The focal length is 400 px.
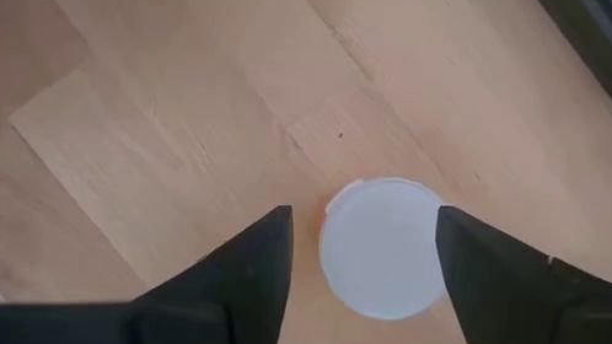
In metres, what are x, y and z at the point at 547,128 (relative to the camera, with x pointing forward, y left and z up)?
(0.203, -0.127, 0.023)

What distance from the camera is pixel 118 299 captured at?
7.09 inches

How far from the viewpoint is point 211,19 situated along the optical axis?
189mm

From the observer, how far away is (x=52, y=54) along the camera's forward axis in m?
0.182

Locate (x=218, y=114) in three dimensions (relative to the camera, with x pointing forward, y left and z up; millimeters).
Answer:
(188, 40, 27)

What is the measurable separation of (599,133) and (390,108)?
0.116 m

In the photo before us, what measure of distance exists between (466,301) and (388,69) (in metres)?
0.135

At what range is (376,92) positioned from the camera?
19.5 cm

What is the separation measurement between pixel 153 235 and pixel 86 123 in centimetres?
5.8

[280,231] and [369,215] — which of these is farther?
[369,215]

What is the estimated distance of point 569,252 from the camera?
0.662ft

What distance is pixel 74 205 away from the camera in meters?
0.180

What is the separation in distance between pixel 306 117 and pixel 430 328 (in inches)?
4.69

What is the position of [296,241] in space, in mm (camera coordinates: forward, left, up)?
(189, 4, -32)

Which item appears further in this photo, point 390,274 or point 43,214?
point 43,214

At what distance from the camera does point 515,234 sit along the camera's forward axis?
19.9 cm

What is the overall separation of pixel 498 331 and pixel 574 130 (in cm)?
17.5

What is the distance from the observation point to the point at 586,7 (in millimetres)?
191

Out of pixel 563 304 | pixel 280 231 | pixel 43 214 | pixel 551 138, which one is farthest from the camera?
pixel 551 138

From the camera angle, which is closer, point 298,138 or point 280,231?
point 280,231

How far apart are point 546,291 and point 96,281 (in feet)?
0.583

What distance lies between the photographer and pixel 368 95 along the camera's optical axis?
19.5cm

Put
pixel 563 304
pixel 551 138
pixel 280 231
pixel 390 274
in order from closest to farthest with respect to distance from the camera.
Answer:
pixel 563 304 < pixel 280 231 < pixel 390 274 < pixel 551 138
